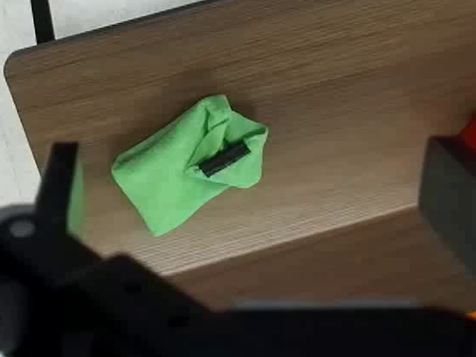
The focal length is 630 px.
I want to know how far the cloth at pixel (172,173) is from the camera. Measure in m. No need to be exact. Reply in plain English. The cloth at pixel (172,173) has a depth from the camera of 0.64 metres.
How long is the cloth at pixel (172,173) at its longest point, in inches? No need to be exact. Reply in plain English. The actual length of the cloth at pixel (172,173) is close to 6 inches.
